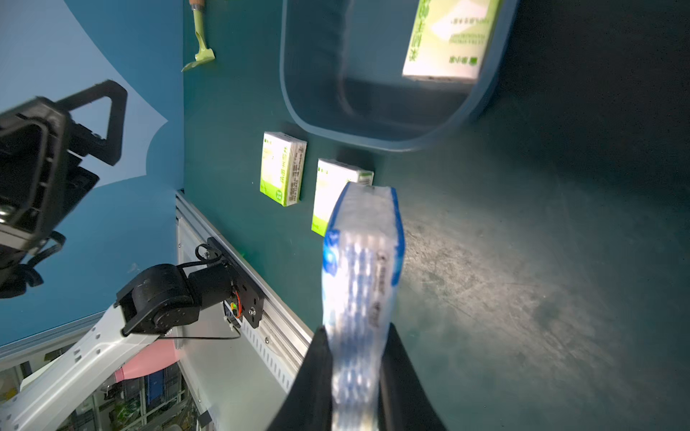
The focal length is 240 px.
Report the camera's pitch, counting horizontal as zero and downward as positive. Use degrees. 50
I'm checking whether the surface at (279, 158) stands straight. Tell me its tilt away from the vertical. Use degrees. 84
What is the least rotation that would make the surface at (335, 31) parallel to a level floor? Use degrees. 85
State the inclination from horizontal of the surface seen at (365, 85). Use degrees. 1
